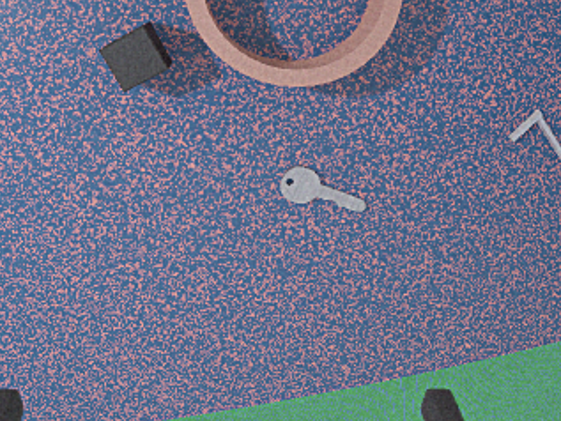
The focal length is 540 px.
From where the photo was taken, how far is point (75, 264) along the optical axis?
0.28 metres

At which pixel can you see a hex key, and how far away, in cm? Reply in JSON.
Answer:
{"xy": [553, 140], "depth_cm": 27.5}

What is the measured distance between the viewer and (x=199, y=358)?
1.055 ft

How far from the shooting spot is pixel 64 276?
0.29m

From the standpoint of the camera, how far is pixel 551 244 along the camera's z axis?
30.9 cm

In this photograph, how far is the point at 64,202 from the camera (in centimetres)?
26.9

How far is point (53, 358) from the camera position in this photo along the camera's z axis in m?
0.31

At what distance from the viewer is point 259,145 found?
26.8 cm

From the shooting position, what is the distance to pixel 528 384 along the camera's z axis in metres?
1.57

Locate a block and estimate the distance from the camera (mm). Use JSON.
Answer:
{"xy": [137, 57], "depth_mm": 222}
